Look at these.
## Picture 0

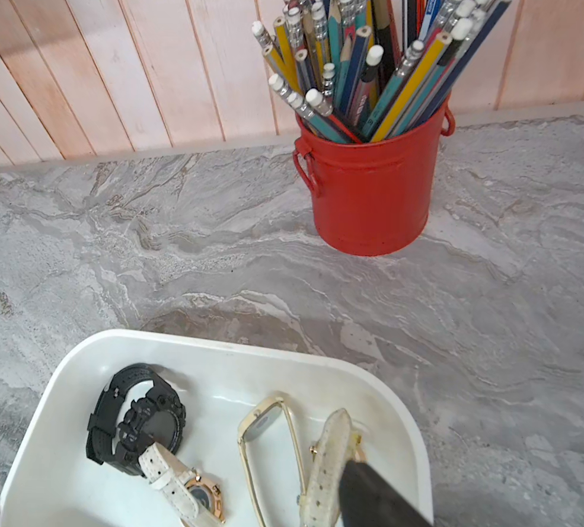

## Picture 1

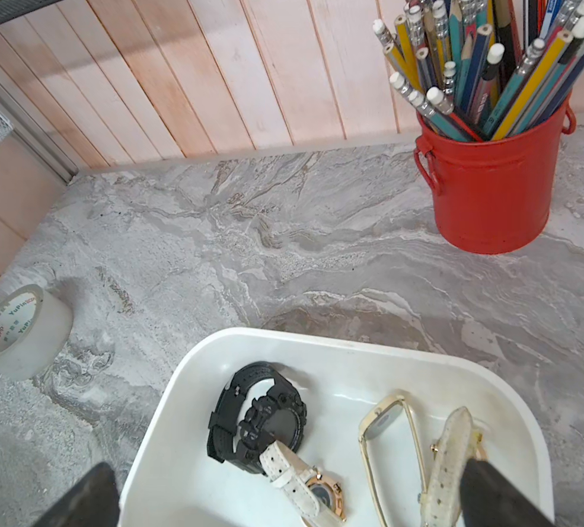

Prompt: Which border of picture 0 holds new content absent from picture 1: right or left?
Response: right

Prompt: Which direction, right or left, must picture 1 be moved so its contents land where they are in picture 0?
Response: left

